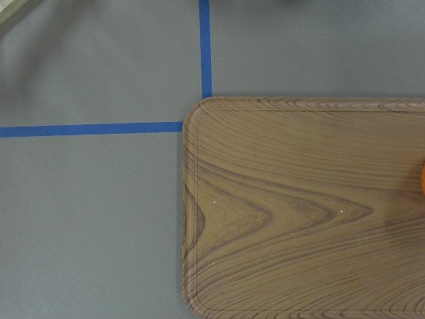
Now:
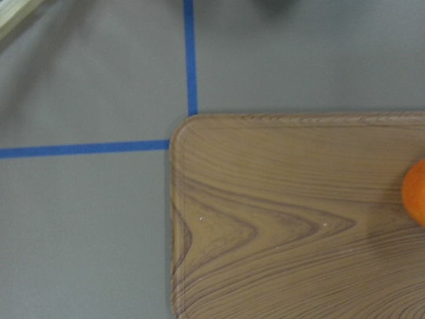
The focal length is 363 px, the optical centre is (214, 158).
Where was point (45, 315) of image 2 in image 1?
[53, 299]
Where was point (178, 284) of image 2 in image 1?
[190, 269]
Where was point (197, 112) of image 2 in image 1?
[211, 94]
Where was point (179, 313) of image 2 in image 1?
[190, 298]
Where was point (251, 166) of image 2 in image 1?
[267, 150]
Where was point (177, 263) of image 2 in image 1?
[189, 246]
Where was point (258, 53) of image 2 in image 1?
[276, 34]
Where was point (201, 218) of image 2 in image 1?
[214, 202]
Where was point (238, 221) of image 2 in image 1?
[252, 206]
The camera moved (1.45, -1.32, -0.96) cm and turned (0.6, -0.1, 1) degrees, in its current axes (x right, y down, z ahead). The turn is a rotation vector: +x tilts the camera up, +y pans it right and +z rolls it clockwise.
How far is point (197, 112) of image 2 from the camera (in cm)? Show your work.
In image 1: (211, 94)
Lens distortion: small
With the camera's turn undone = (211, 94) rotated by (-0.6, 0.1, -1) degrees = (211, 98)
Parallax in x = 211 - 197 = 14 px
Pixels from centre = 211 - 214 = -3 px
Depth = (focal length · move right - pixels from centre · move ahead) / parallax = (363 · 1.45 - (-3) · (-0.96)) / 14 = (526.35 - 2.88) / 14 = 523.47 / 14 = 37.4 cm
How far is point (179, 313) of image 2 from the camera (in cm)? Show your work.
In image 1: (190, 298)
Lens distortion: small
With the camera's turn undone = (190, 298) rotated by (-0.6, 0.1, -1) degrees = (193, 303)
Parallax in x = 193 - 179 = 14 px
Pixels from centre = 193 - 214 = -21 px
Depth = (focal length · move right - pixels from centre · move ahead) / parallax = (363 · 1.45 - (-21) · (-0.96)) / 14 = (526.35 - 20.16) / 14 = 506.19 / 14 = 36.2 cm
